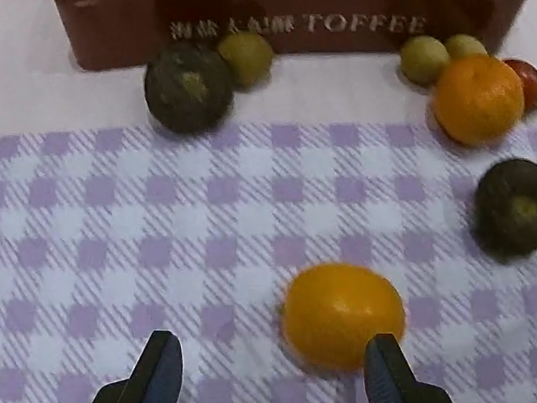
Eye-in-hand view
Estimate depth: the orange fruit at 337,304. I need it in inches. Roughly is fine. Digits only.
5

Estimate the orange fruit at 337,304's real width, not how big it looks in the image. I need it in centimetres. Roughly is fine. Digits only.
4

